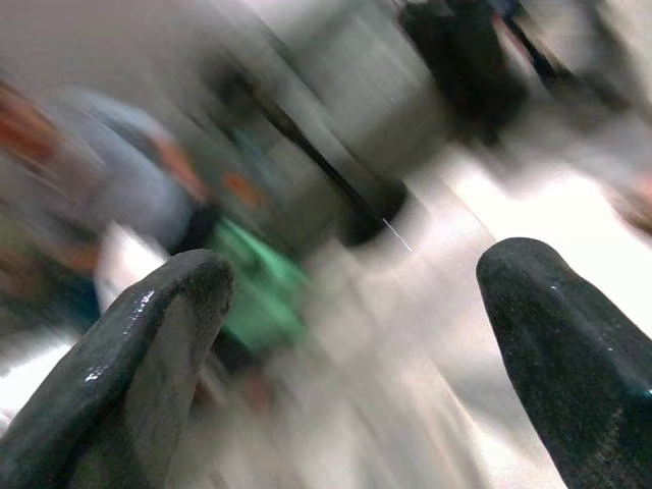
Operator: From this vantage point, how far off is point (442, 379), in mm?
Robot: Looks like 954 millimeters.
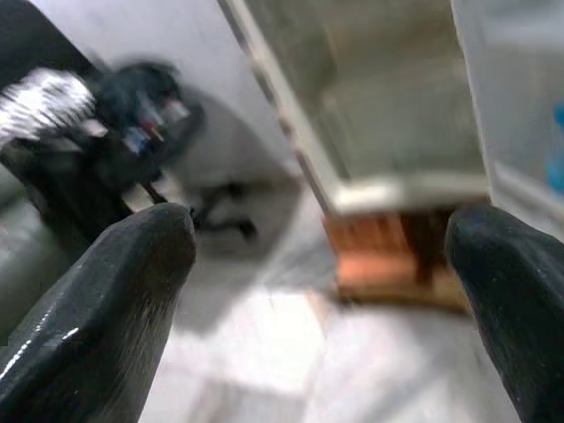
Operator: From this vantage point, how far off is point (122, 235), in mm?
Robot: Looks like 75 millimeters.
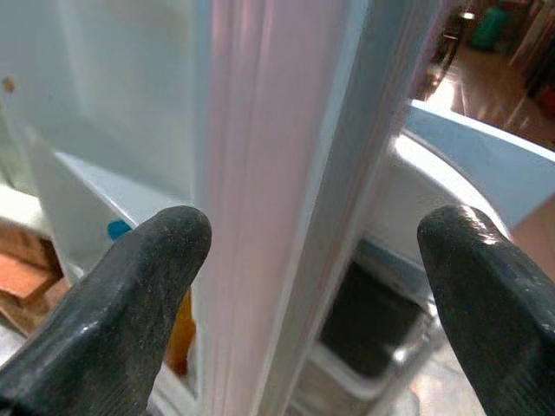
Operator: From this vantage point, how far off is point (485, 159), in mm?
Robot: Looks like 599 millimeters.
